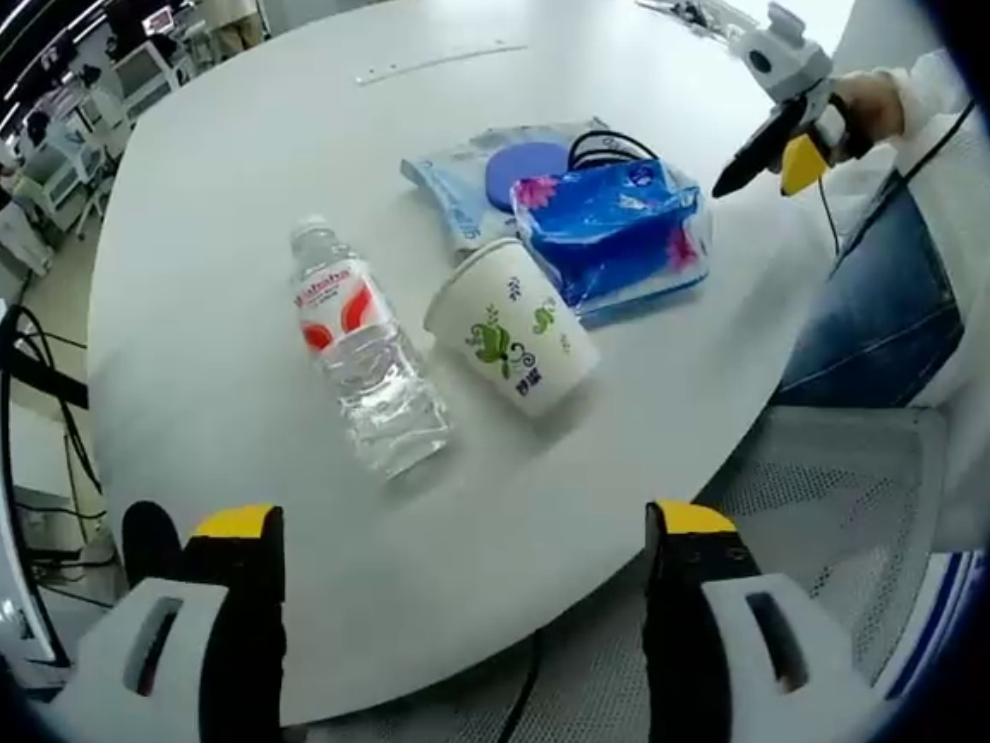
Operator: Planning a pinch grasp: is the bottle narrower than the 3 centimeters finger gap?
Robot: nope
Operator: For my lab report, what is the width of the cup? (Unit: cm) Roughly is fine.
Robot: 8 centimeters
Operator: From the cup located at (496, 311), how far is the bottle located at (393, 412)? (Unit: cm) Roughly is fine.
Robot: 7 centimeters
